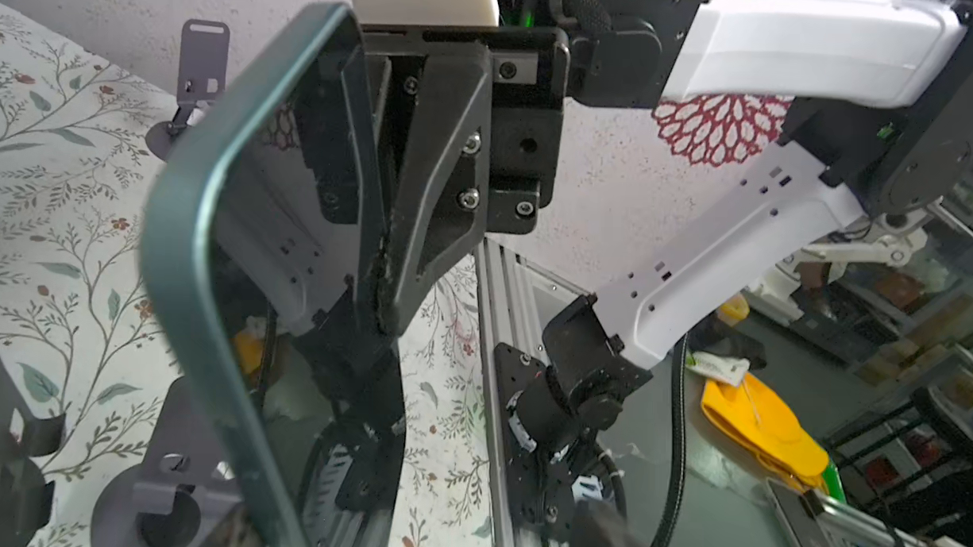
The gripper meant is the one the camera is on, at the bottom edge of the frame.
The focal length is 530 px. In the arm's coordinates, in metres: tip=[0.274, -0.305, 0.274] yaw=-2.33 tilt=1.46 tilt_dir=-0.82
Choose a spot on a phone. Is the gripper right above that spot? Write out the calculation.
Phone: at (292, 148)
Spot straight below the gripper: below the picture
Gap right in the picture ≈ -0.044 m
Gap up in the picture ≈ 0.024 m
Picture right, in the arm's axes = (cos(yaw), sin(yaw)) = (cos(-2.33), sin(-2.33)) = (-0.688, -0.725)
Picture up, in the arm's axes = (-sin(yaw), cos(yaw)) = (0.725, -0.688)
Move = gap right · picture right + gap up · picture up = -0.044 · (-0.688, -0.725) + 0.024 · (0.725, -0.688) = (0.048, 0.015) m
Target = tip + move = (0.274, -0.305) + (0.048, 0.015) = (0.322, -0.290) m
Distance to move = √(0.048² + 0.015²) = 0.050 m
Lined up (within 0.02 m)? 0.050 ≥ 0.02, so no
